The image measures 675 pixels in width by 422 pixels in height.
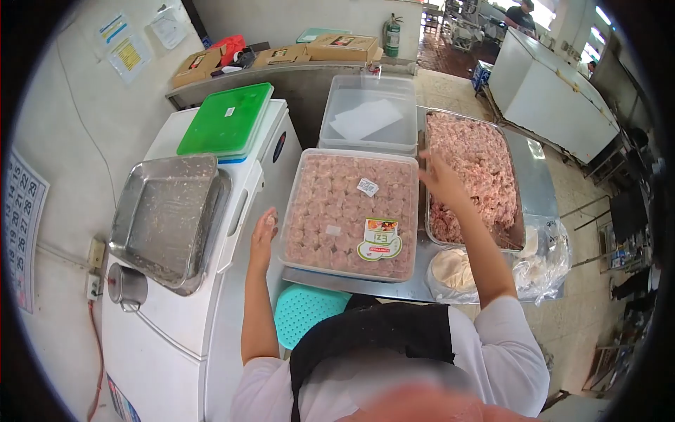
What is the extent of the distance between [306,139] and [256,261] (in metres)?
0.950

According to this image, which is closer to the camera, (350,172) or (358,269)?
(358,269)

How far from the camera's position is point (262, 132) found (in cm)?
58.3

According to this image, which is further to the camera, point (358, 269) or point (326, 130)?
point (326, 130)

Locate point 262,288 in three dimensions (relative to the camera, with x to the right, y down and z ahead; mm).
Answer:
(-155, 156, 414)

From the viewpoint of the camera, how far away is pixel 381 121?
683mm

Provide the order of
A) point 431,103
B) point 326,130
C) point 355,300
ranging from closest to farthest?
point 326,130, point 355,300, point 431,103

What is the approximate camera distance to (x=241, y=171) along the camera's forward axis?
1.774 feet

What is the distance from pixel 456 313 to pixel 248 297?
389mm

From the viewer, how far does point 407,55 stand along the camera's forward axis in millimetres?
1747

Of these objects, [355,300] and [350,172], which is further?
[355,300]

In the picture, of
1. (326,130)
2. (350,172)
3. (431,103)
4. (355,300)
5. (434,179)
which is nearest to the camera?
(434,179)

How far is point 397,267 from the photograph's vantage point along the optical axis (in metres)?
0.428

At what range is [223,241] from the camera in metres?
0.478

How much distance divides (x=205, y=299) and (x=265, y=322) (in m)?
0.179

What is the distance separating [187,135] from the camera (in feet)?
1.904

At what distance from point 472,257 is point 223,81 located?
1.173m

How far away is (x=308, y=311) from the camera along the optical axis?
753 millimetres

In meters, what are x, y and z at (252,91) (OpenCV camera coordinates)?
(-0.286, -0.417, 0.616)

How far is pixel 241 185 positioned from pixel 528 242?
84.8cm

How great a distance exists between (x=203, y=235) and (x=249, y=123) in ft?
1.149

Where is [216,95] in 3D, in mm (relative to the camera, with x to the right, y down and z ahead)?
(-457, -447, 638)

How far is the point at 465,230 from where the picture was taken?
368 mm
